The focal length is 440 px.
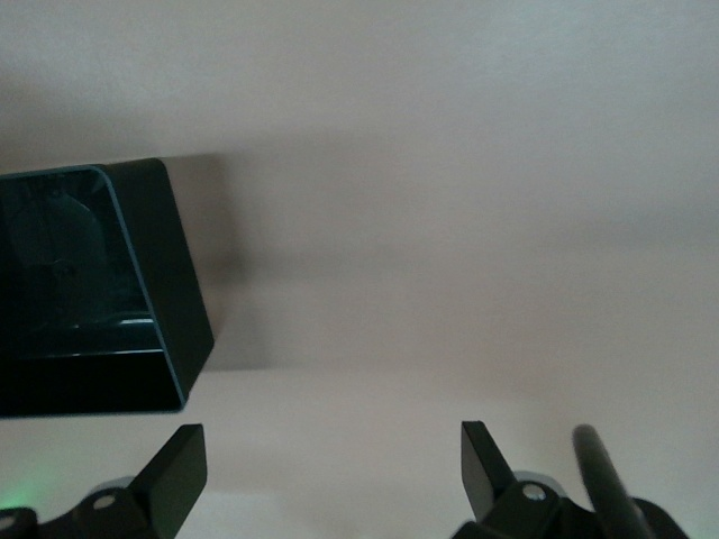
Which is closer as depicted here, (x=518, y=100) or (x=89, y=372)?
(x=518, y=100)

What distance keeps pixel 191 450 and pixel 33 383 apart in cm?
46.6

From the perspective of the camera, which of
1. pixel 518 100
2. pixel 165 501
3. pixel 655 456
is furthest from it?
pixel 655 456

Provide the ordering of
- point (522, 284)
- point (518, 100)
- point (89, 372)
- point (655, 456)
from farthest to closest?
point (655, 456) > point (89, 372) > point (522, 284) > point (518, 100)

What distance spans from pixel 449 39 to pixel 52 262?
1.532ft

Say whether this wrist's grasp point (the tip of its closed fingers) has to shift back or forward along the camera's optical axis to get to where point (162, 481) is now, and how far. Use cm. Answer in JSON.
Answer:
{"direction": "back", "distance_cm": 4.7}

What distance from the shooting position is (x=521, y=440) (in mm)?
525

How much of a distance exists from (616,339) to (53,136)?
618 mm

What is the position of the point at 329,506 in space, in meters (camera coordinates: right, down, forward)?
(-0.046, 0.331, 0.607)

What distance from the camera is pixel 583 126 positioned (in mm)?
380

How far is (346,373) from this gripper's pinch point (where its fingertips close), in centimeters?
35.5

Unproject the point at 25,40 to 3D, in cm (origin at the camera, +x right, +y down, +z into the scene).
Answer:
(-31.1, -21.3, 39.9)

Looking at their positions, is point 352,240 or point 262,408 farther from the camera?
point 262,408

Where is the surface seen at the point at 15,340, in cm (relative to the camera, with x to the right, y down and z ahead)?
(-41.6, 8.3, 51.6)

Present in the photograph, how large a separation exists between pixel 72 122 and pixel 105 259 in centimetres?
14.1

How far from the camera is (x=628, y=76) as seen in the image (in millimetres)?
361

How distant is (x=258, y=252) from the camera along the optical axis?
46.2 cm

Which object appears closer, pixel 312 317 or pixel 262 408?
pixel 312 317

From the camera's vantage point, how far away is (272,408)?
547 millimetres

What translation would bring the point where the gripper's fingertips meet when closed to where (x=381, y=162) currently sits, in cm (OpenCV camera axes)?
(2.9, -16.3, 24.7)

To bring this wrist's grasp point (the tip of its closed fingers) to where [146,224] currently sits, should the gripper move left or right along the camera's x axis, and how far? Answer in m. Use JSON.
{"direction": "left", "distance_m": 0.176}

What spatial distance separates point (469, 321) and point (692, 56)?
30.0 centimetres

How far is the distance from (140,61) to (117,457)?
524mm

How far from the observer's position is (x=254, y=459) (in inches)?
23.06

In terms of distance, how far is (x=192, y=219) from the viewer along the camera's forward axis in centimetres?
45.4

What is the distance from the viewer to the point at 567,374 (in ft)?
1.580

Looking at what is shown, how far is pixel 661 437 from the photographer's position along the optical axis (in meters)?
0.502
